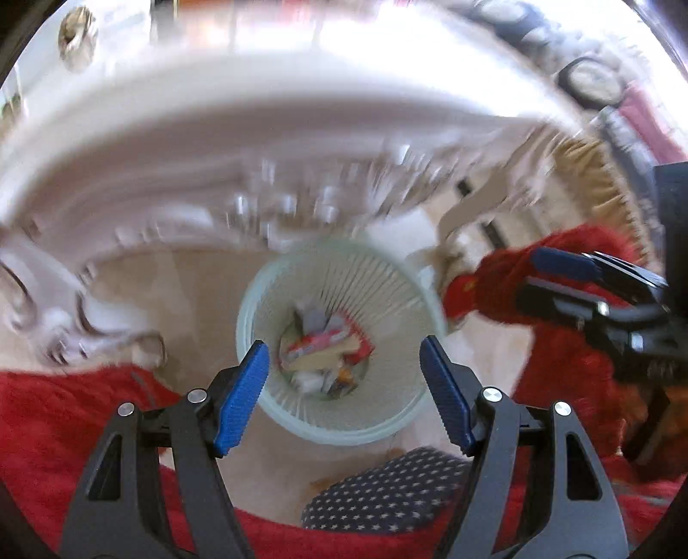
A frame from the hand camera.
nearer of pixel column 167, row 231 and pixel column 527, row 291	pixel column 527, row 291
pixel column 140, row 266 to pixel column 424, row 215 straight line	0.743 meters
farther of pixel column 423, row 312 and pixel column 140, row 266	pixel column 140, row 266
